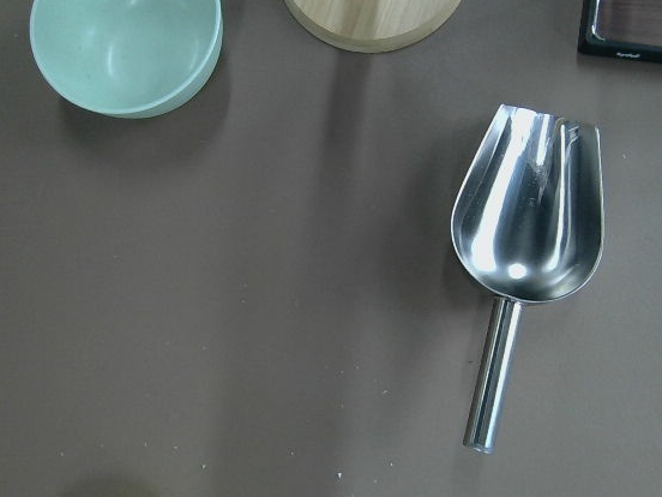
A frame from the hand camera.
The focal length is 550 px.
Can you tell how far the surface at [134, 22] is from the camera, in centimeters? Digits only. 43.5
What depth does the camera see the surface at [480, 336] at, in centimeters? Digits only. 39.0
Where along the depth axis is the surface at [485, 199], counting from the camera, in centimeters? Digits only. 37.4
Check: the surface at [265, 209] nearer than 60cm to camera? yep
